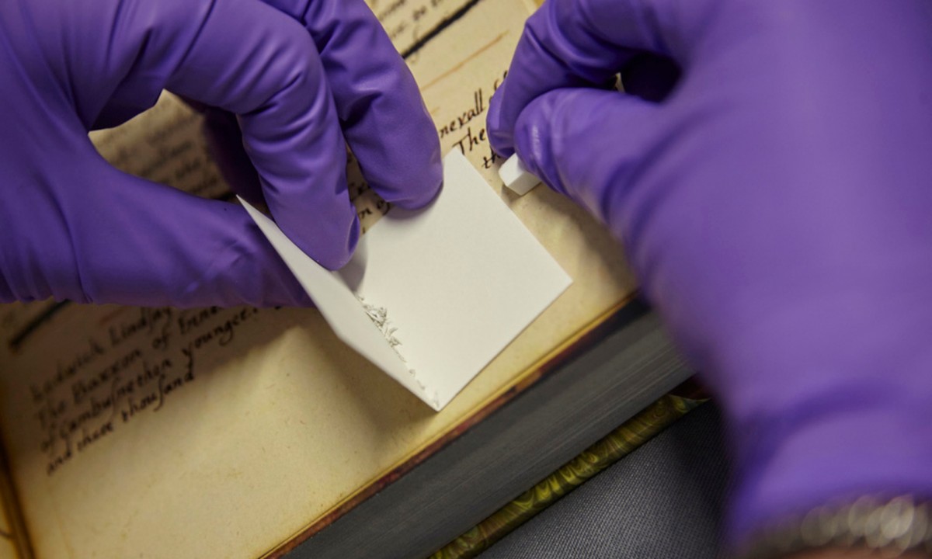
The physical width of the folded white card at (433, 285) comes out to 0.051 m.
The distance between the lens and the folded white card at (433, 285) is 0.177 m.
